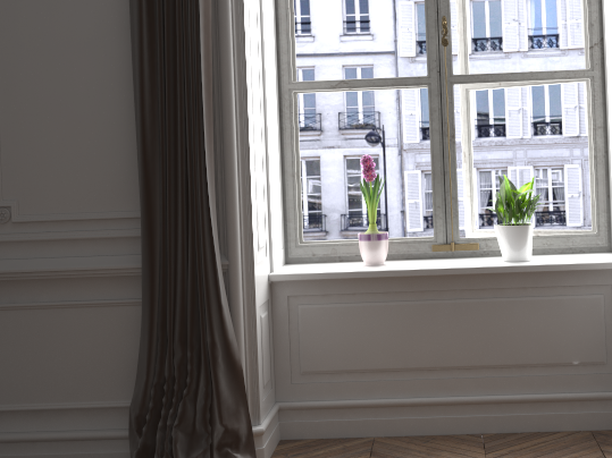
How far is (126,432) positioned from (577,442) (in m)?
1.74

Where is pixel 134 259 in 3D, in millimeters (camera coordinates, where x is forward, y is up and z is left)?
(3911, -110, 646)

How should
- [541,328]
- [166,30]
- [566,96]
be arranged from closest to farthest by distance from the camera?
[166,30], [541,328], [566,96]

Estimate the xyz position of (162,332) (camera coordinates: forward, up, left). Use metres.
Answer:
(3.82, -0.38, 0.52)

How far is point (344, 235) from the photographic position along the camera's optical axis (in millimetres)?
7349

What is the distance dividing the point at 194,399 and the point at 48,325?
0.66 metres

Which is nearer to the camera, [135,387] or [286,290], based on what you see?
[135,387]

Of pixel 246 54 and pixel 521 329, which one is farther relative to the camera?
pixel 521 329

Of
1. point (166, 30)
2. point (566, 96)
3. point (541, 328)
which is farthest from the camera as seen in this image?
point (566, 96)

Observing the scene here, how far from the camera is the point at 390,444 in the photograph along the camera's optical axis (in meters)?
4.08

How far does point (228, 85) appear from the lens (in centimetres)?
378

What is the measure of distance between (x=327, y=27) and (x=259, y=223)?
3581 mm

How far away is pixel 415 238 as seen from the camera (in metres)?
4.59

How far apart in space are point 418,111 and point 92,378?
12.9ft

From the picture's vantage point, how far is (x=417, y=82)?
14.4 feet

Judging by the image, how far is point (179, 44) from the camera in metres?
3.75

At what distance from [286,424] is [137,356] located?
0.71 meters

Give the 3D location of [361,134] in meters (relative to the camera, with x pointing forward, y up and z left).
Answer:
(7.29, 0.69, -0.41)

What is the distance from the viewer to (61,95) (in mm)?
3924

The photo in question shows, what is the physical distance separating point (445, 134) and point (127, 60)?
141cm

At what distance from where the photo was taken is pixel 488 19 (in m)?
7.13

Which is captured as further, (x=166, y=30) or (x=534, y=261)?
(x=534, y=261)

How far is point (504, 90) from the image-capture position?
23.5 feet
